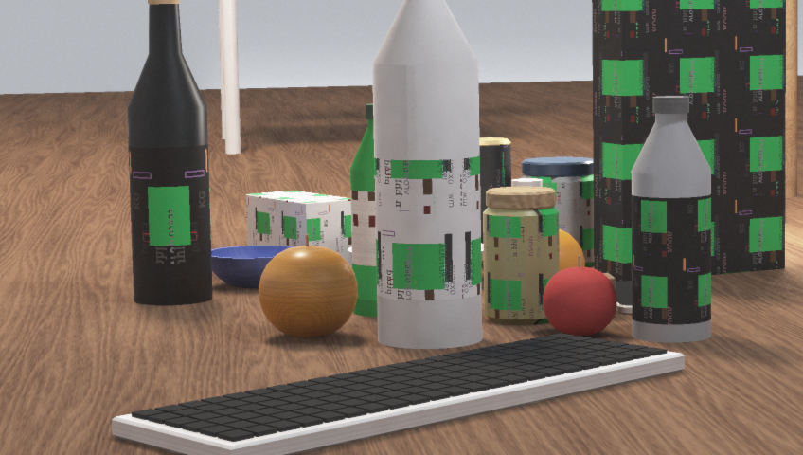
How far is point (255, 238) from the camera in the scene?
7.044 ft

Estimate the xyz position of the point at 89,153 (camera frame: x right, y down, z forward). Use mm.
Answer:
(-592, -141, 3807)

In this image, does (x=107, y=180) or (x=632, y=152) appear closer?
(x=632, y=152)

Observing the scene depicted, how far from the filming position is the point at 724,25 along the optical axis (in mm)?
2016

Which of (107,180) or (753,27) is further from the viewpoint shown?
(107,180)

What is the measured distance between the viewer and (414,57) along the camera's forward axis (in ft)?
5.32

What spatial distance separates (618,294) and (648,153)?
0.806 feet

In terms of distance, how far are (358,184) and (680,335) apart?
1.102 ft

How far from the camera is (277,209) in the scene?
210.2 centimetres

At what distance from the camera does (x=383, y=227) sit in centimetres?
165.4

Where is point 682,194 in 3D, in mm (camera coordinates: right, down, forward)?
(229, -27, 1640)

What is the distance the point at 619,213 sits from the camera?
1993 mm

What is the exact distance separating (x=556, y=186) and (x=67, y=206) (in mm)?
982

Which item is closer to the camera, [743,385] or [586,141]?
[743,385]

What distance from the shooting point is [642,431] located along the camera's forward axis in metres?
1.32

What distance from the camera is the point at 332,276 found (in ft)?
5.51

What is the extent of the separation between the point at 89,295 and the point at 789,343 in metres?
0.71
